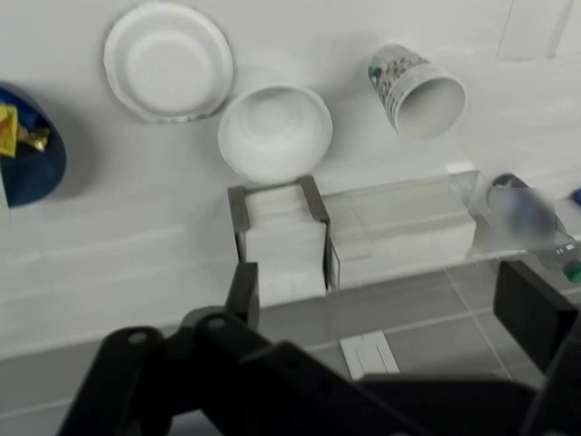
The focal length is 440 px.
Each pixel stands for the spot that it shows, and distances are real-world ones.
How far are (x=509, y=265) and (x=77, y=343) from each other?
28.85 inches

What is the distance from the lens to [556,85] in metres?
0.71

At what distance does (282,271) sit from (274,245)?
0.06m

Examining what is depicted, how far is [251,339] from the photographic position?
0.11m

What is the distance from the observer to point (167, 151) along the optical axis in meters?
0.64

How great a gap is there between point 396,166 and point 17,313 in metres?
0.68

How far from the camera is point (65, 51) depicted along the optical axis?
0.52 metres

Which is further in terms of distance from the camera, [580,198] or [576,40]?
[580,198]

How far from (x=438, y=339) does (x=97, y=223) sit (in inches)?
22.20

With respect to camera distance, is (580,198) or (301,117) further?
(580,198)

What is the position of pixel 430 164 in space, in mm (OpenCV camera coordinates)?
(238, -91, 755)

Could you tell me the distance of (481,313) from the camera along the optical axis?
0.73 m

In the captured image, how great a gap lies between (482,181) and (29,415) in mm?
819

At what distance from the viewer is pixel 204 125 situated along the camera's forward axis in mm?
621

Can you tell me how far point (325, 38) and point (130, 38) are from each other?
238 millimetres

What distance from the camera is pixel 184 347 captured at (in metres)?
0.11

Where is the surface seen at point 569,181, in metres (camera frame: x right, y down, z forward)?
(0.549, -0.072, 0.866)

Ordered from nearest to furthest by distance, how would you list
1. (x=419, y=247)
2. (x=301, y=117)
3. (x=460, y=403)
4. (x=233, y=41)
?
(x=460, y=403), (x=233, y=41), (x=301, y=117), (x=419, y=247)

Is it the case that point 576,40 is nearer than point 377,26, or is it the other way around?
point 377,26

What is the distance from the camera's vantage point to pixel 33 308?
75.3cm

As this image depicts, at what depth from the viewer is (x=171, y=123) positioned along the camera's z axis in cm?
60.9

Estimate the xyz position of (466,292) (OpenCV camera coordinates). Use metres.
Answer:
(0.306, 0.130, 0.765)

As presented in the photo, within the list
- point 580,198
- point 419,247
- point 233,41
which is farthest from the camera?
point 580,198
